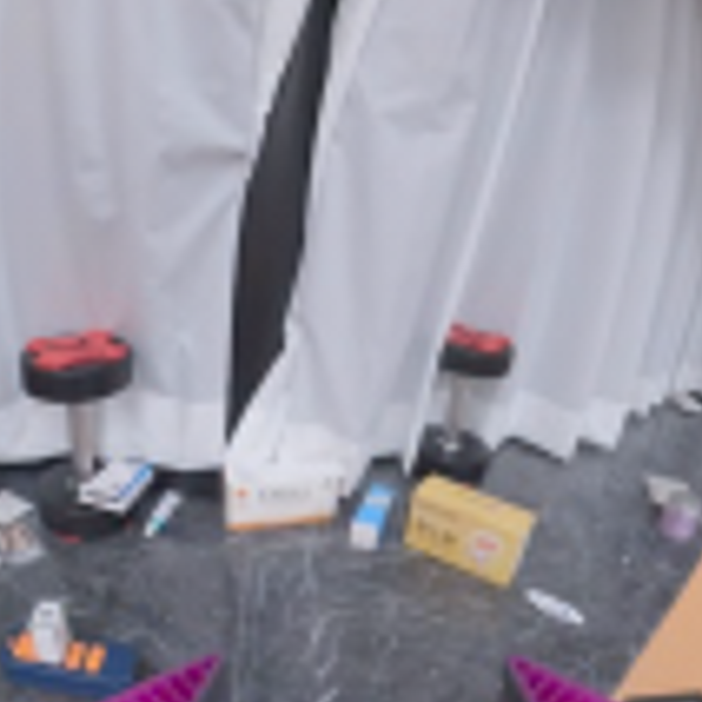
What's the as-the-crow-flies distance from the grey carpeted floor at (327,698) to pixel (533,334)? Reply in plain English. The real-world distance between the grey carpeted floor at (327,698) and pixel (533,334) is approximately 31.2 inches.
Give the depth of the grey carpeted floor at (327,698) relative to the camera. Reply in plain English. The grey carpeted floor at (327,698) lies at roughly 21.6 inches from the camera.
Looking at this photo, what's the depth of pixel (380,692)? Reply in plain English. Looking through the camera, pixel (380,692) is about 22.2 inches away.
